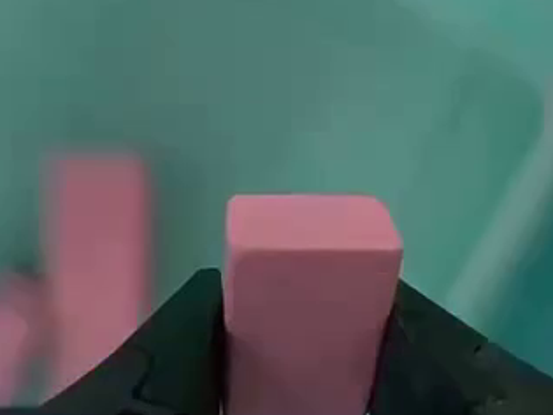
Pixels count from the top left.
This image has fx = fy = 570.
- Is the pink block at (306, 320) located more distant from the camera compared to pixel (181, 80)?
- no
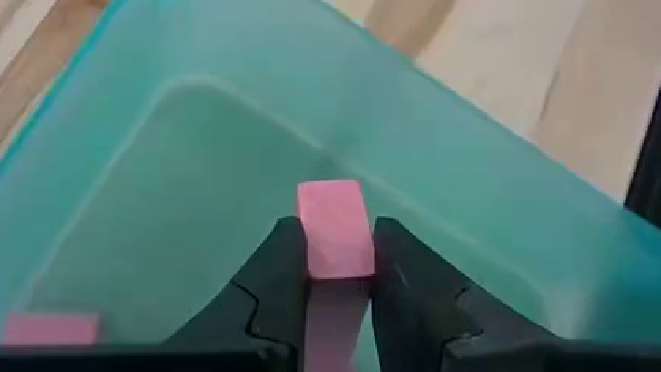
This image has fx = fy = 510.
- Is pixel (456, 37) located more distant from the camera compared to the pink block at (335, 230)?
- yes
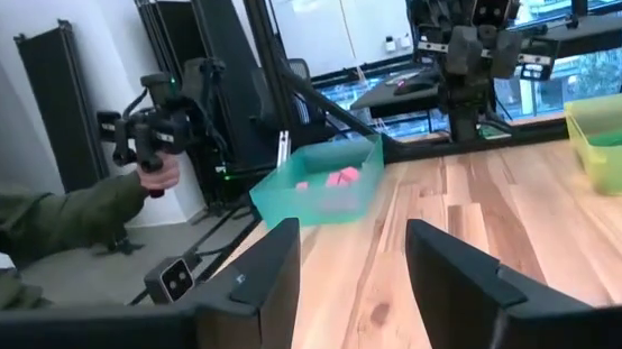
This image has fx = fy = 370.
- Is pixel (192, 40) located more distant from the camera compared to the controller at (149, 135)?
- yes
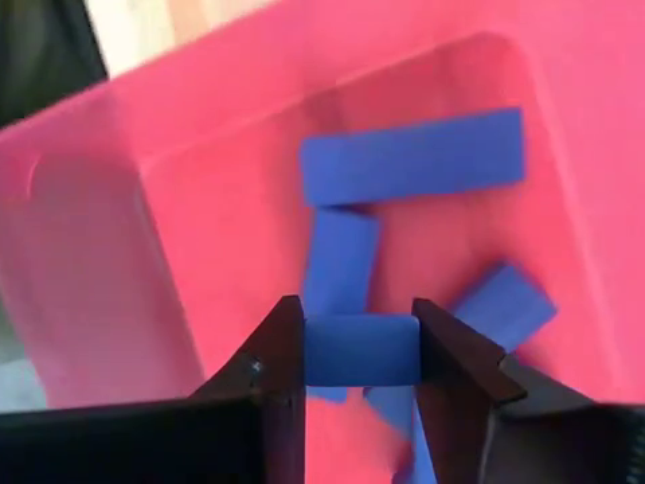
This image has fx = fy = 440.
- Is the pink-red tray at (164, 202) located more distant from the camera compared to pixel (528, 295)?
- yes
